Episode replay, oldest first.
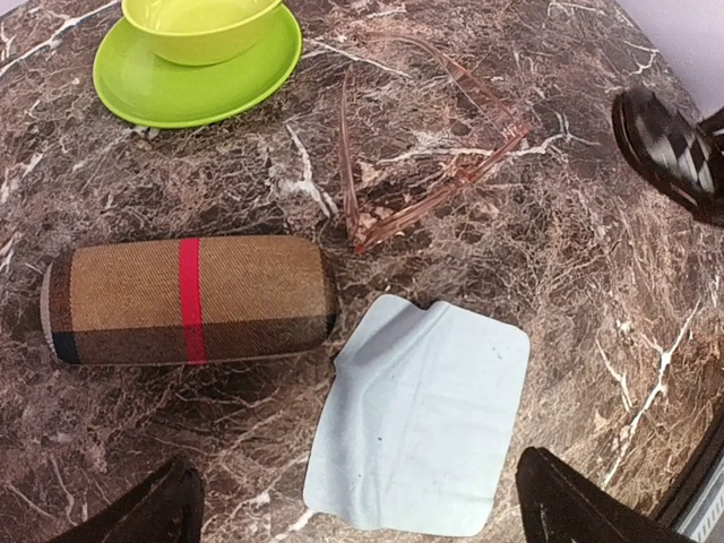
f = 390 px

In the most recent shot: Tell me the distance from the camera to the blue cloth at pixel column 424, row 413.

It's roughly 21.0 centimetres from the lens.

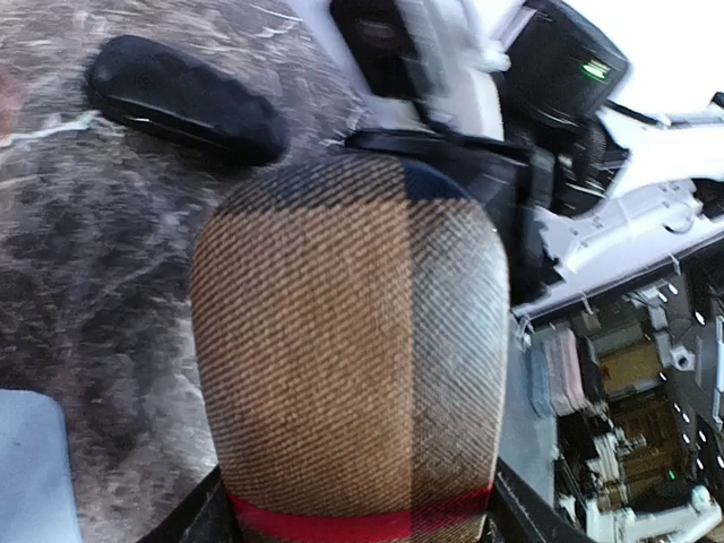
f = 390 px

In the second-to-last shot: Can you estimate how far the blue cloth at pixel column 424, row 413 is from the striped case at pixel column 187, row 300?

My estimate is 14.2 centimetres.

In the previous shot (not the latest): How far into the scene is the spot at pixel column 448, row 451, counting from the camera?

I'd say 20.7 centimetres.

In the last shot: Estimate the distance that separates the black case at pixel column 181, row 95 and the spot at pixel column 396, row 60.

I get 15.1 centimetres.

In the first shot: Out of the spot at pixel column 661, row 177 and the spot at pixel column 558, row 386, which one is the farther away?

The spot at pixel column 558, row 386 lies farther out.

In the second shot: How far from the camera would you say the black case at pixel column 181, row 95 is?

Approximately 20.8 centimetres.

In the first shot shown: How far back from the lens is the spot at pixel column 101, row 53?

Roughly 20.7 centimetres.

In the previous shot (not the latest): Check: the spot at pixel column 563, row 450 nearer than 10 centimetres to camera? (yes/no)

No.

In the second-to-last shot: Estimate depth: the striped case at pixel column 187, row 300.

The depth is 16.6 centimetres.

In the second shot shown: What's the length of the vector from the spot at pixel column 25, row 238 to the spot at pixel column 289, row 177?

It comes to 16.0 centimetres.

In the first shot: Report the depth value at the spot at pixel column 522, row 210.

About 26.0 centimetres from the camera.

